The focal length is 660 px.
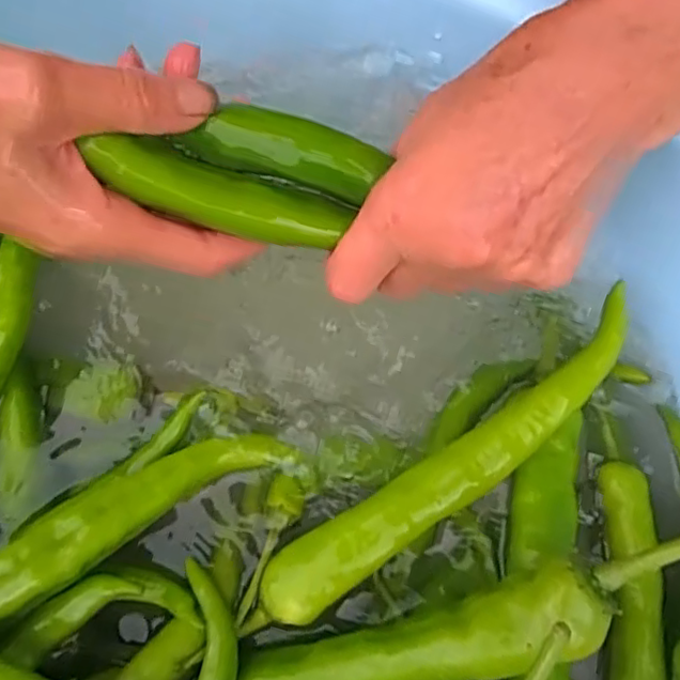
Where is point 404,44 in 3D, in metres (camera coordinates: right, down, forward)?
(0.029, -0.133, 0.293)

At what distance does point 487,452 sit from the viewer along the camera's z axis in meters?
0.258

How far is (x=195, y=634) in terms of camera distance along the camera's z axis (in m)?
0.245

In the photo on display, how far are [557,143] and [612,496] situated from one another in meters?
0.151

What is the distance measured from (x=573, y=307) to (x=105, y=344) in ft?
0.700

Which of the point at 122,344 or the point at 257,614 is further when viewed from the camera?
the point at 122,344

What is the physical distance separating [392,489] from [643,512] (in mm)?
105

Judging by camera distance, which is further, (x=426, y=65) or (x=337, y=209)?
(x=426, y=65)

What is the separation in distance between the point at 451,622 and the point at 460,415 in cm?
8.7

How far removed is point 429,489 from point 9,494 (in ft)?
0.560

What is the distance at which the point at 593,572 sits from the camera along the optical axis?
0.214 metres

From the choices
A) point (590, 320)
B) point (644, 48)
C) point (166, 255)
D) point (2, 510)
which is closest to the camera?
point (644, 48)

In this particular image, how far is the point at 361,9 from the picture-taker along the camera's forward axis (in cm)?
29.3

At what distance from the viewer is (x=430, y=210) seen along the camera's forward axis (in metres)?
0.215

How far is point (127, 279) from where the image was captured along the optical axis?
30.1 centimetres

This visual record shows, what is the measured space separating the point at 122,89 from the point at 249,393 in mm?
129

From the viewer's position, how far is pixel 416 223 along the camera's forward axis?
0.218 metres

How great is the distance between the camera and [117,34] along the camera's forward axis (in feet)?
1.027

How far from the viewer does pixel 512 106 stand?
0.202 metres

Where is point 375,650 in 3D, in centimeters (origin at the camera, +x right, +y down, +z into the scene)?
(1.2, 10.7, 22.9)

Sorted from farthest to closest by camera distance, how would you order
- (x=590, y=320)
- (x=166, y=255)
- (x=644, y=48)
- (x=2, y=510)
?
(x=590, y=320) > (x=2, y=510) > (x=166, y=255) > (x=644, y=48)

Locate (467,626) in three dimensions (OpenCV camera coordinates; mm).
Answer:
(43, 95, 221)
